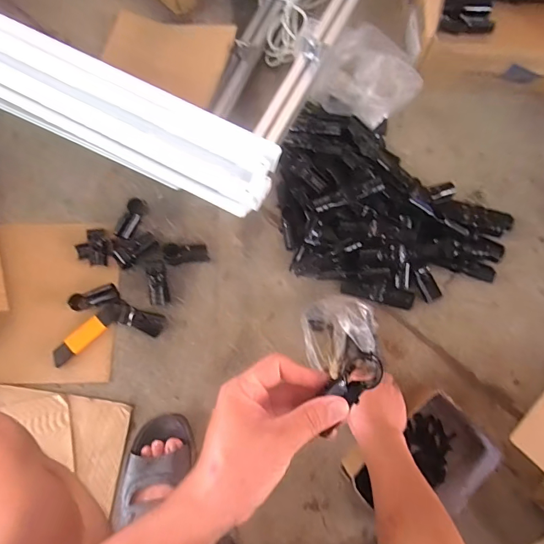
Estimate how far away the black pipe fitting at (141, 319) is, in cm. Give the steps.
Opposite edges: (117, 307), (166, 326)
Actual size ≈ 9.4 cm
Size in the image = √((166 - 117)² + (326 - 307)²) = 53 px
Focal length ≈ 390 px
Distance = focal length × actual size / size in the image = 390 × 9.4 / 53 = 69.2 cm
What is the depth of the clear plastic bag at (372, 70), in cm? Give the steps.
Opposite edges: (393, 41), (329, 112)
Actual size ≈ 18.7 cm
Size in the image = √((393 - 329)² + (112 - 41)²) = 96 px
Distance = focal length × actual size / size in the image = 390 × 18.7 / 96 = 76.0 cm
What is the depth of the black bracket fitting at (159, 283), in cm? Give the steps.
Opposite edges: (155, 261), (161, 306)
Actual size ≈ 8.3 cm
Size in the image = √((161 - 155)² + (306 - 261)²) = 45 px
Distance = focal length × actual size / size in the image = 390 × 8.3 / 45 = 71.9 cm
